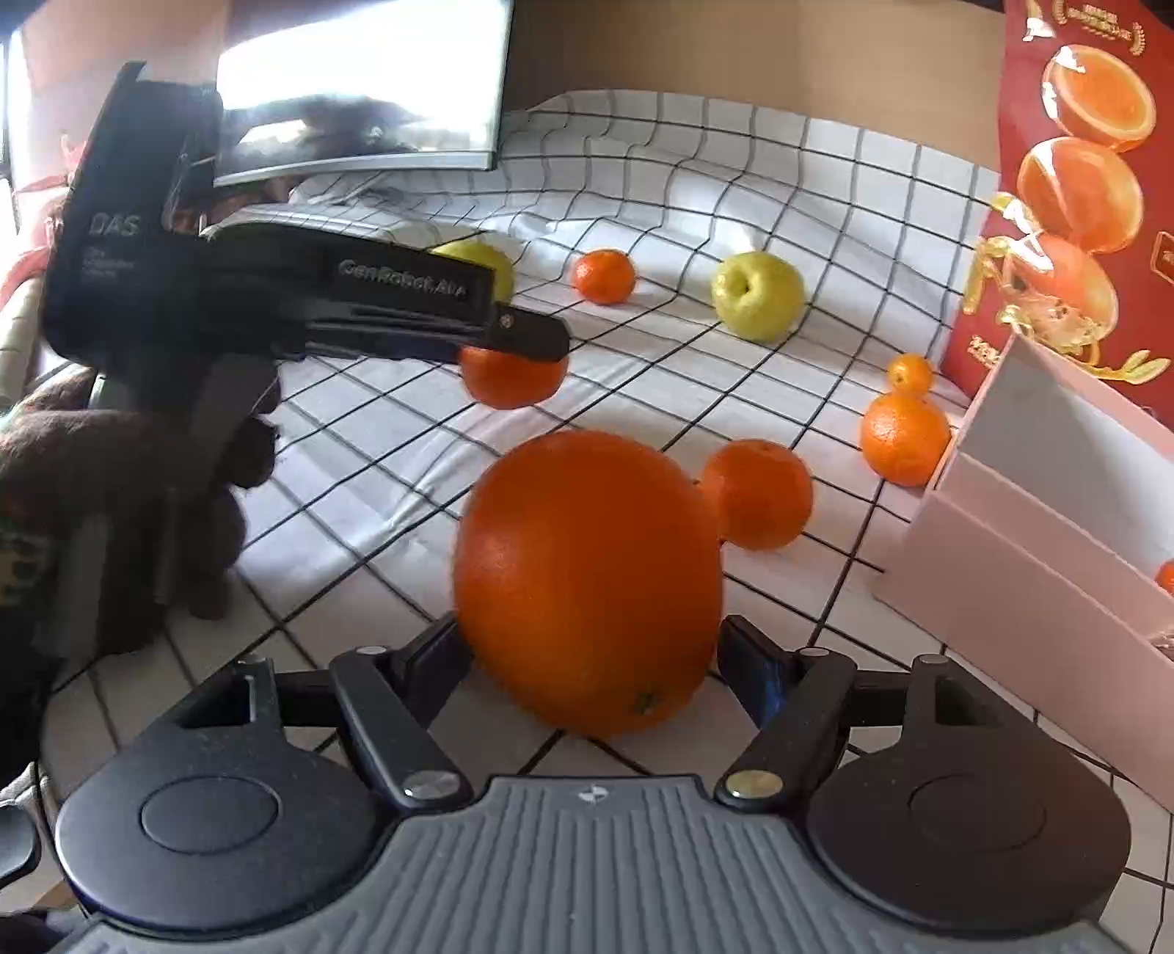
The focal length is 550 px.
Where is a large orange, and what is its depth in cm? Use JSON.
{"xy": [587, 579], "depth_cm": 10.8}
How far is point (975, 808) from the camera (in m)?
0.043
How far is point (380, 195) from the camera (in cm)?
56.6
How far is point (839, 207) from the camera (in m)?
0.363
